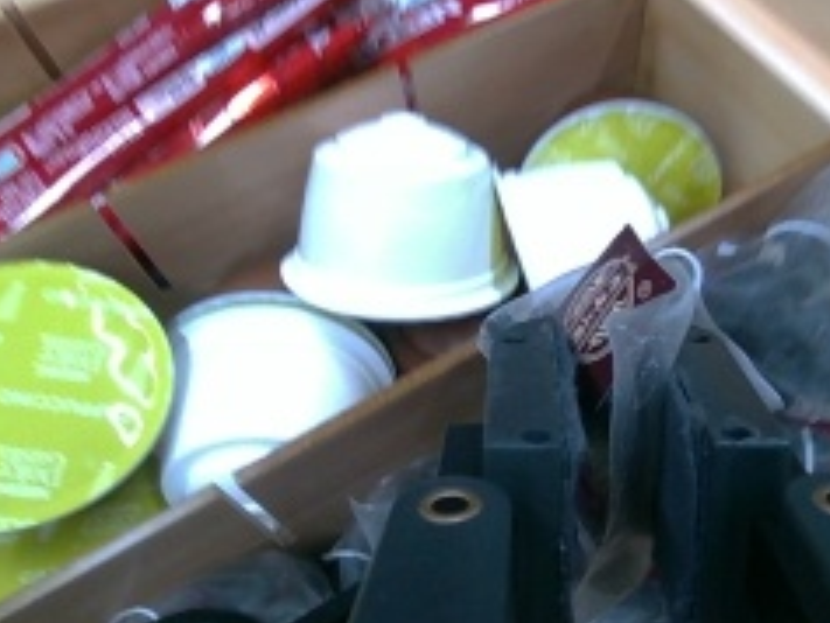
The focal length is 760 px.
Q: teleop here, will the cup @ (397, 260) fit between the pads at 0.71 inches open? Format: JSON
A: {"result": false}
